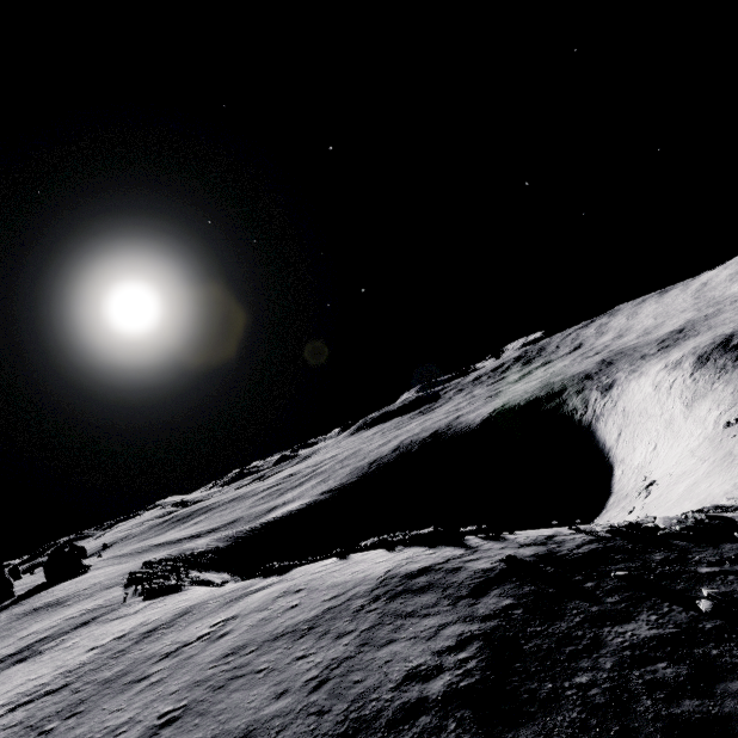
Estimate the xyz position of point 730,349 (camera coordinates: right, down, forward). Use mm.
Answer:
(53790, -2946, 57669)

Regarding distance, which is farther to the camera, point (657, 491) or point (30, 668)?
point (657, 491)

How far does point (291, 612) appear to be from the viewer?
15670 mm

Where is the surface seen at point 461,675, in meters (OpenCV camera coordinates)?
(2.29, 7.62, 9.64)

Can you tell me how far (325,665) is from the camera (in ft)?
37.3

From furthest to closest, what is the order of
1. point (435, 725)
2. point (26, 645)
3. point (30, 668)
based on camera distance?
1. point (26, 645)
2. point (30, 668)
3. point (435, 725)

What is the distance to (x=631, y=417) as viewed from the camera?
67.0 meters

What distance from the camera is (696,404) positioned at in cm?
5479

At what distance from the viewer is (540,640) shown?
10.4 metres

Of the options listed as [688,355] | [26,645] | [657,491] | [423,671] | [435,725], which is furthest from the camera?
[688,355]

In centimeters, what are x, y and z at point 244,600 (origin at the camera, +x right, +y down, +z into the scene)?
(-630, 1163, 1930)

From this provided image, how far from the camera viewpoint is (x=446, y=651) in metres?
10.7

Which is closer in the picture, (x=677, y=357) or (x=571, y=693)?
(x=571, y=693)

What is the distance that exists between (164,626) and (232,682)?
11.2 m

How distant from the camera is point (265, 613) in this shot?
647 inches

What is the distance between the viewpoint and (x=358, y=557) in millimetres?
20497

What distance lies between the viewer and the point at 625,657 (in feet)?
30.5

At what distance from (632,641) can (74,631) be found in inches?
1422

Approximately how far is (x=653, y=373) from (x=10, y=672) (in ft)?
287

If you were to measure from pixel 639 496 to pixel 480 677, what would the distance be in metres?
55.0

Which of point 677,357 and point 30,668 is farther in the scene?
point 677,357

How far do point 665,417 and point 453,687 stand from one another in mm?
65931

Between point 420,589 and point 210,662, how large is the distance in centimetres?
806
